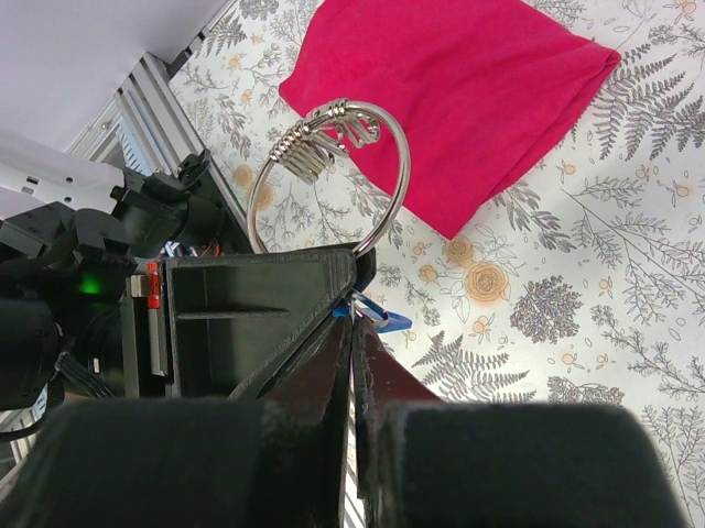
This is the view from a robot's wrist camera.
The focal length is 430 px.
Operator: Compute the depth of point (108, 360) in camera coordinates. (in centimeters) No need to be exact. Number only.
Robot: 21
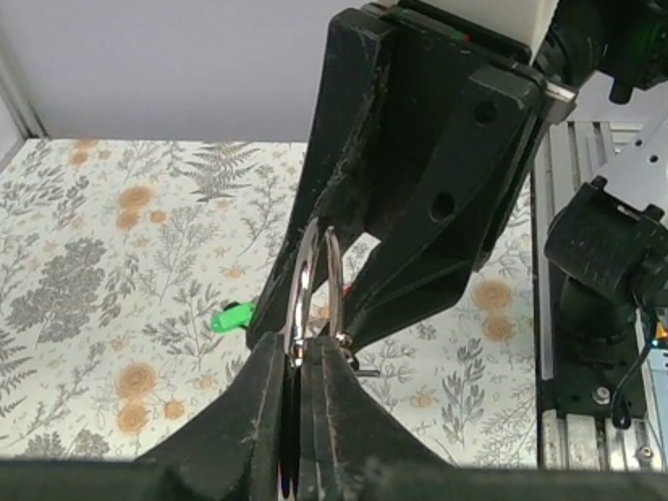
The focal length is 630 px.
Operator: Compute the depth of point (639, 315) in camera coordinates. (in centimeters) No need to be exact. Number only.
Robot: 59
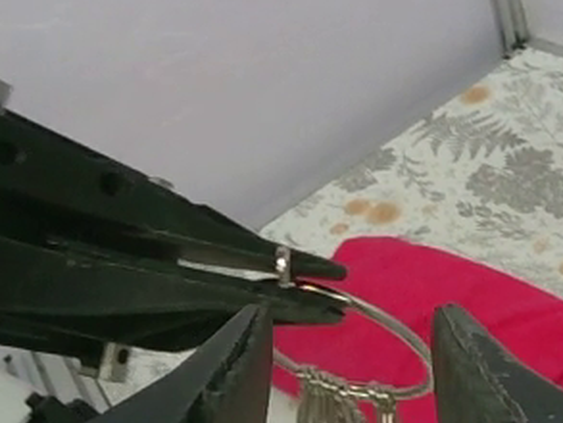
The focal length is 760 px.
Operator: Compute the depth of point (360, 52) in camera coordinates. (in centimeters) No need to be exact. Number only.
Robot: 97
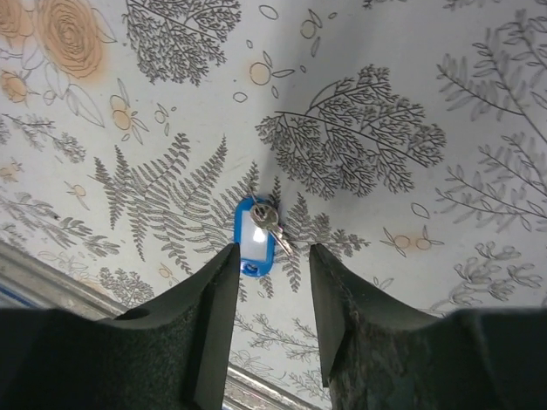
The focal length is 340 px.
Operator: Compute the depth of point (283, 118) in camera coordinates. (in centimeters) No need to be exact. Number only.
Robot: 15
